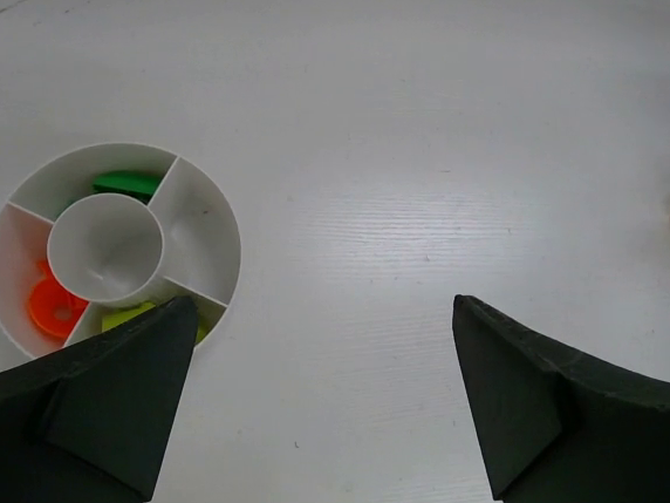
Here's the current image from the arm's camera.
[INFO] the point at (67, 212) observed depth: 25.5 cm
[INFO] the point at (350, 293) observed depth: 39.3 cm
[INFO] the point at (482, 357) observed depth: 11.7 cm
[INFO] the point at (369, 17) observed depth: 45.5 cm
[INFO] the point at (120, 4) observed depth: 41.4 cm
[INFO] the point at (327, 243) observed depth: 39.9 cm
